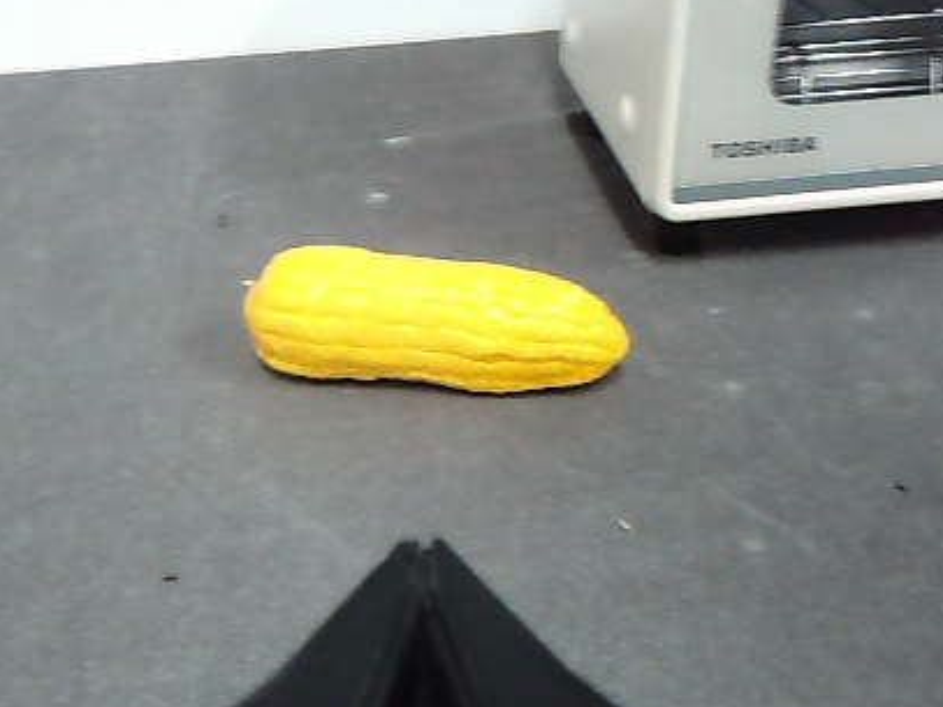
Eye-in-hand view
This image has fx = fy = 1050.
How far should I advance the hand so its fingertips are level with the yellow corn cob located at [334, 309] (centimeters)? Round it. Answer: The yellow corn cob located at [334, 309]: 24 centimeters.
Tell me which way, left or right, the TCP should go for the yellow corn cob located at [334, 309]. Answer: Left, judging by the image.
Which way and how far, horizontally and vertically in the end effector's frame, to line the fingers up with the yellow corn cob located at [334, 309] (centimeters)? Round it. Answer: Shift 3 centimeters to the left and 4 centimeters down.
